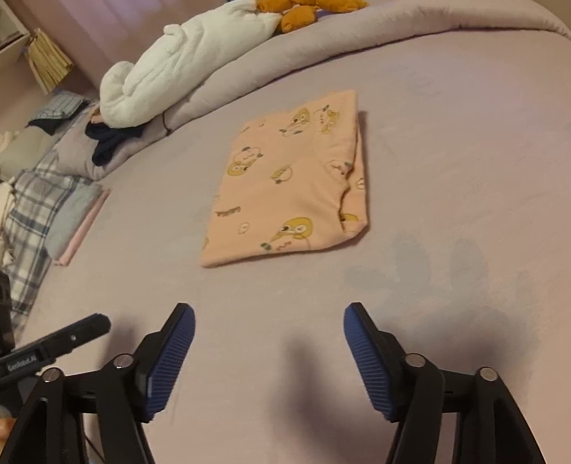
Please estimate how far pixel x=150, y=193 lies from the lilac bed sheet at x=470, y=155.
A. 0.141 m
B. 0.262 m
C. 0.487 m
C

the depth at pixel x=279, y=371?
A. 0.168 m
B. 0.290 m
A

How far is the lilac bed sheet at x=470, y=155 from where the picture was taken?
A. 0.286 m
B. 0.195 m
C. 0.091 m
D. 0.133 m
B

I want to know how far pixel x=179, y=219 is from pixel x=279, y=371.
A. 0.519 m
B. 0.248 m
B

